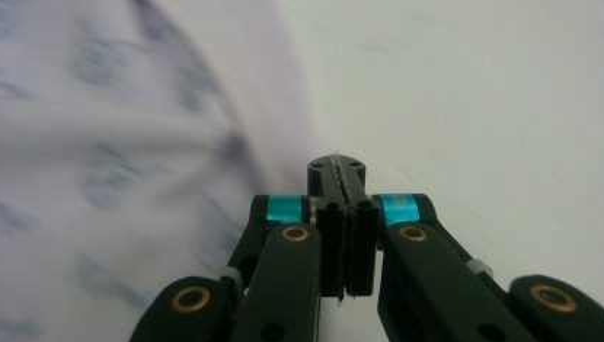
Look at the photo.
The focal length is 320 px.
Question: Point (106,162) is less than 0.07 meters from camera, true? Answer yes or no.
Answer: no

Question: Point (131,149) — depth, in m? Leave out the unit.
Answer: 0.124

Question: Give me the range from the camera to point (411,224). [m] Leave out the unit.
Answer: 0.073

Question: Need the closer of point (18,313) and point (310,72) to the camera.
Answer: point (18,313)

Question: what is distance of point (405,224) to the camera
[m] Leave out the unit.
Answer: 0.073

